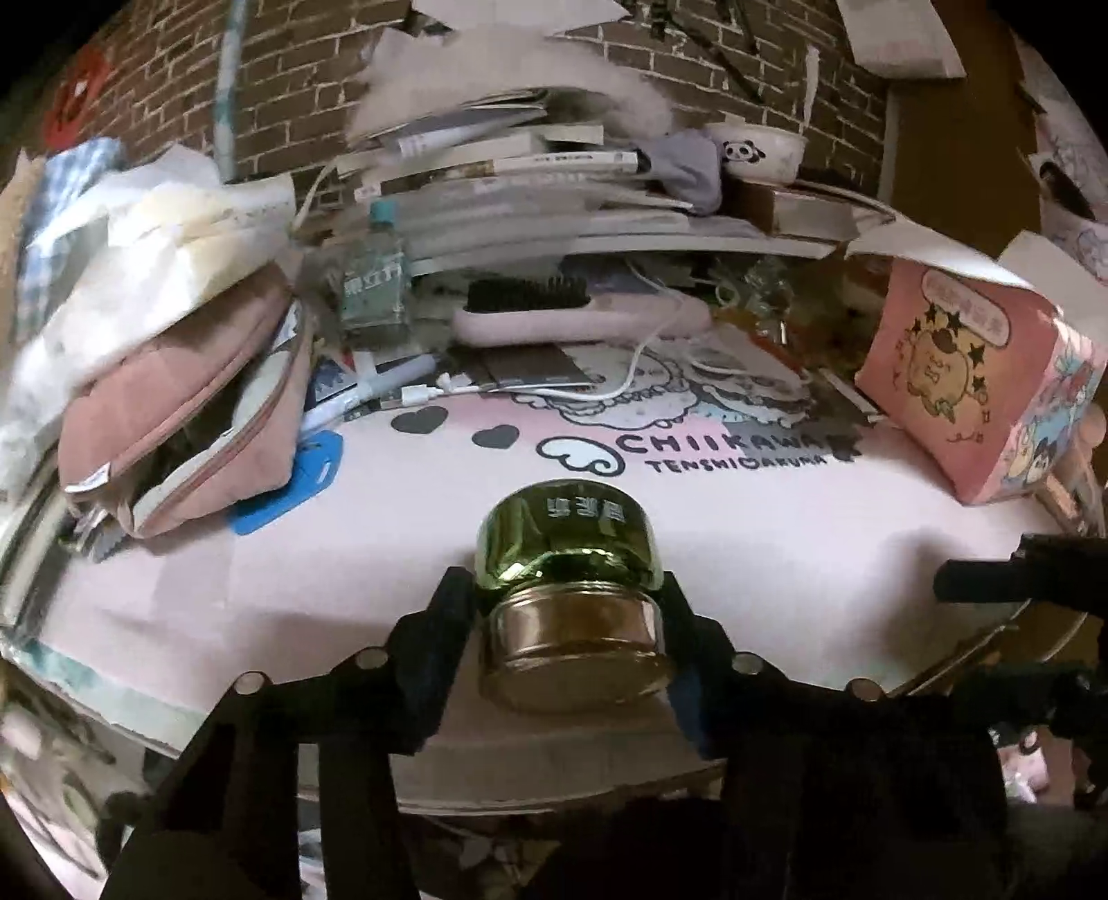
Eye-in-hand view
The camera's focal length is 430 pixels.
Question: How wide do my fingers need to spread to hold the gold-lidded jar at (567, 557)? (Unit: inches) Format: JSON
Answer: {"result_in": 1.6}

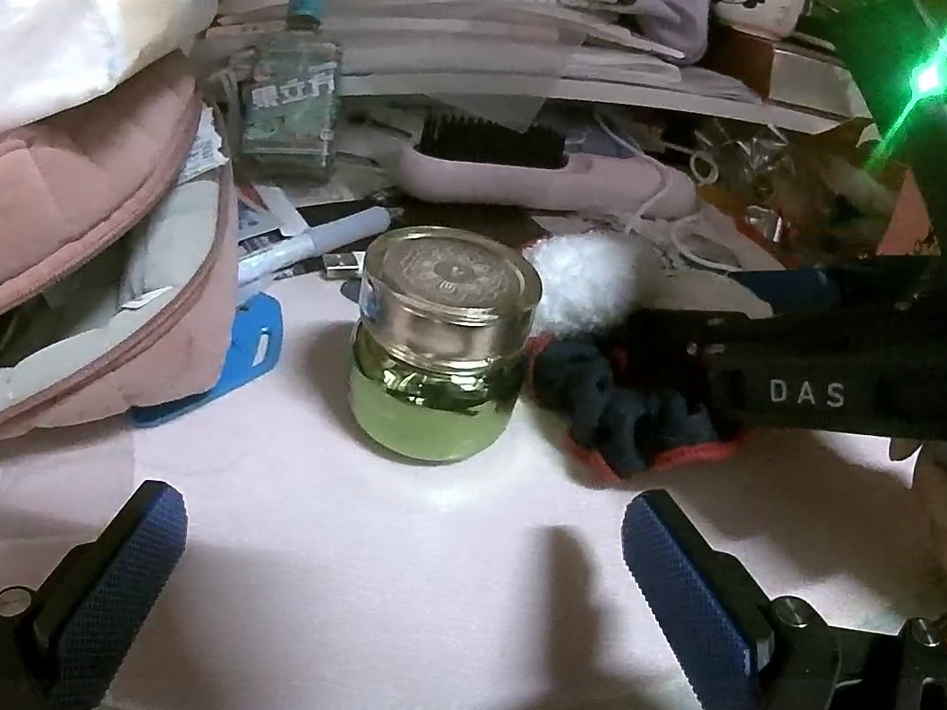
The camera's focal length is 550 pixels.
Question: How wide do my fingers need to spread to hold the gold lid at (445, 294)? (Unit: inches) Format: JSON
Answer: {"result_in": 1.6}

